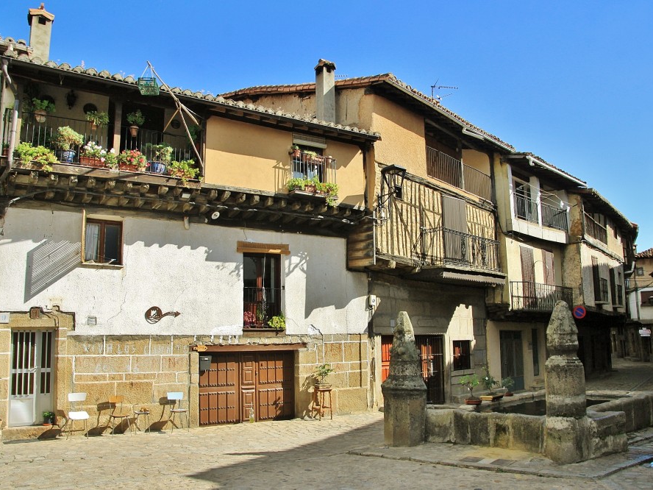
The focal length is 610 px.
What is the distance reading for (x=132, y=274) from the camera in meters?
14.0

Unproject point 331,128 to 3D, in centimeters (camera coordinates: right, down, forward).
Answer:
(13, -313, 1645)

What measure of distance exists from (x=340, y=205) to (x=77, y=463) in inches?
353

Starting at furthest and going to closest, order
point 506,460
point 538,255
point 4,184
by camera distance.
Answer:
point 538,255
point 4,184
point 506,460

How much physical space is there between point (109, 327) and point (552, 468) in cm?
952

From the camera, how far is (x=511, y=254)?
22.6m

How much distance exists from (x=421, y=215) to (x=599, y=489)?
12373mm

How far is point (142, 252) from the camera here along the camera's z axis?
46.4 ft

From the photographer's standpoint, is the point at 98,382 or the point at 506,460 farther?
the point at 98,382

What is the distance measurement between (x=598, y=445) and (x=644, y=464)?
2.07ft

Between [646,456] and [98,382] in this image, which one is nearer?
[646,456]

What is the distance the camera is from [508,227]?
73.8 feet

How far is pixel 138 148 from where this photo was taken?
14.7m

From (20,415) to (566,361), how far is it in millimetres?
10701

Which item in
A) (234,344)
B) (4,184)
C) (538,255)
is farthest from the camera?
(538,255)

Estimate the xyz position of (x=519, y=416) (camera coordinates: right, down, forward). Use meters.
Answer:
(2.95, 2.61, 9.31)

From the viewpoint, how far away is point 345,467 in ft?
30.1

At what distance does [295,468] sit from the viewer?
9.38 metres

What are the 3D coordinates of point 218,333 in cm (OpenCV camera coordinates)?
(-260, 214, 1485)

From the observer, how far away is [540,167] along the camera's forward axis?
24.3m

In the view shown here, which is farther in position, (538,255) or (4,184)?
(538,255)

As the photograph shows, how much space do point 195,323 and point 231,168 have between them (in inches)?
152

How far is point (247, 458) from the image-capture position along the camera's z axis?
10.4 meters
